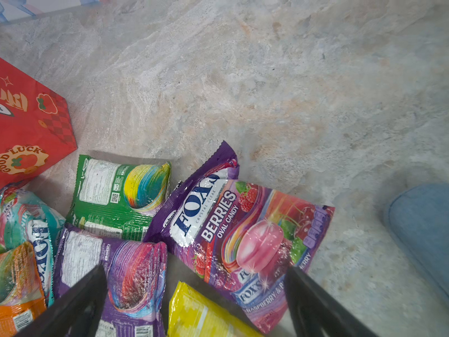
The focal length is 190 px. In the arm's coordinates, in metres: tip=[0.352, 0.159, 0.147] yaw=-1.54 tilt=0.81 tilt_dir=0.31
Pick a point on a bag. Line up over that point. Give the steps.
Bag: at (239, 230)
Where the gripper would land: (221, 254)
Gap right in the image ≈ 0.018 m
Gap up in the image ≈ 0.019 m
Image right, in the arm's axes = (cos(yaw), sin(yaw)) = (cos(-1.54), sin(-1.54)) = (0.031, -1.000)
Image up, in the arm's axes = (-sin(yaw), cos(yaw)) = (1.000, 0.031)
Move = gap right × image right + gap up × image up = 0.018 × (0.031, -1.000) + 0.019 × (1.000, 0.031) = (0.020, -0.017) m
Target = tip + move = (0.352, 0.159) + (0.020, -0.017) = (0.372, 0.142) m
Distance to move = √(0.020² + (-0.017)²) = 0.026 m
Lined up to begin with (within 0.02 m)? 0.026 ≥ 0.02, so no
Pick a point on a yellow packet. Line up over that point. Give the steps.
Yellow packet: at (198, 317)
Where the gripper would land: (221, 254)
Gap right in the image ≈ -0.026 m
Gap up in the image ≈ -0.054 m
Image right, in the arm's axes = (cos(yaw), sin(yaw)) = (cos(-1.54), sin(-1.54)) = (0.031, -1.000)
Image up, in the arm's axes = (-sin(yaw), cos(yaw)) = (1.000, 0.031)
Move = gap right × image right + gap up × image up = -0.026 × (0.031, -1.000) + (-0.054) × (1.000, 0.031) = (-0.055, 0.024) m
Target = tip + move = (0.352, 0.159) + (-0.055, 0.024) = (0.297, 0.183) m
Distance to move = √((-0.055)² + 0.024²) = 0.060 m
Lined up to begin with (within 0.02 m)? 0.060 ≥ 0.02, so no
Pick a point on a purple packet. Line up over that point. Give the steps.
Purple packet: at (133, 261)
Where the gripper would land: (221, 254)
Gap right in the image ≈ -0.092 m
Gap up in the image ≈ -0.008 m
Image right, in the arm's axes = (cos(yaw), sin(yaw)) = (cos(-1.54), sin(-1.54)) = (0.031, -1.000)
Image up, in the arm's axes = (-sin(yaw), cos(yaw)) = (1.000, 0.031)
Move = gap right × image right + gap up × image up = -0.092 × (0.031, -1.000) + (-0.008) × (1.000, 0.031) = (-0.011, 0.092) m
Target = tip + move = (0.352, 0.159) + (-0.011, 0.092) = (0.341, 0.251) m
Distance to move = √((-0.011)² + 0.092²) = 0.093 m
Lined up to begin with (within 0.02 m)? 0.093 ≥ 0.02, so no
